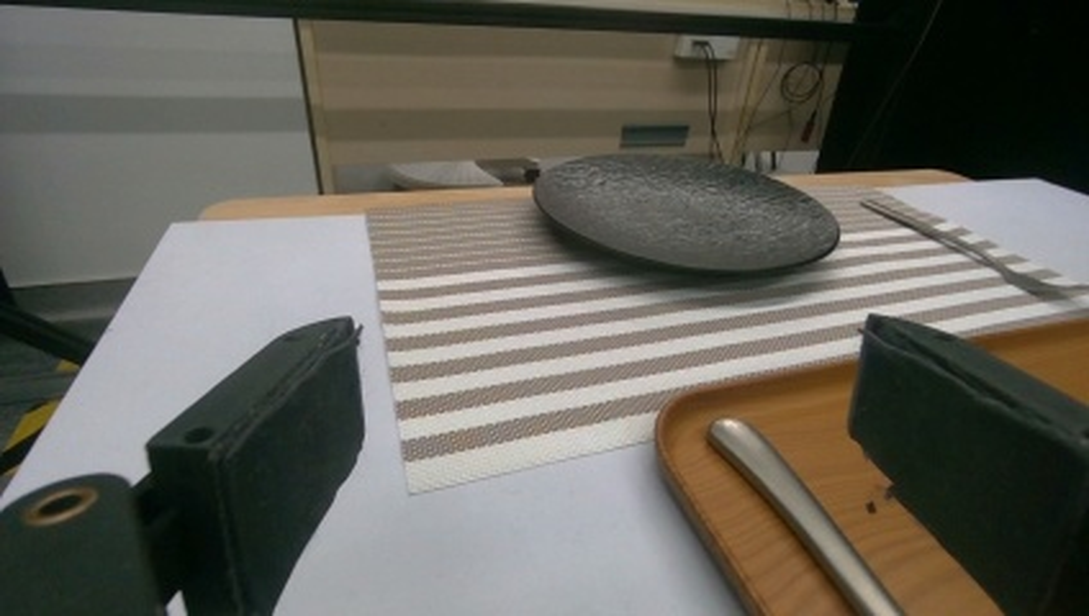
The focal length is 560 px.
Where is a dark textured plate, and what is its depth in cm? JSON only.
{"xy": [687, 211], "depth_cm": 40.7}
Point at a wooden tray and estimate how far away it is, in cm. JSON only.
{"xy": [794, 404], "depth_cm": 23.9}
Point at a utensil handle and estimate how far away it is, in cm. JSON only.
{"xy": [738, 442], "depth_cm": 20.9}
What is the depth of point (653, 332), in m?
0.28
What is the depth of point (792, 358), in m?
0.27
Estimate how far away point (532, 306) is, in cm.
29.7
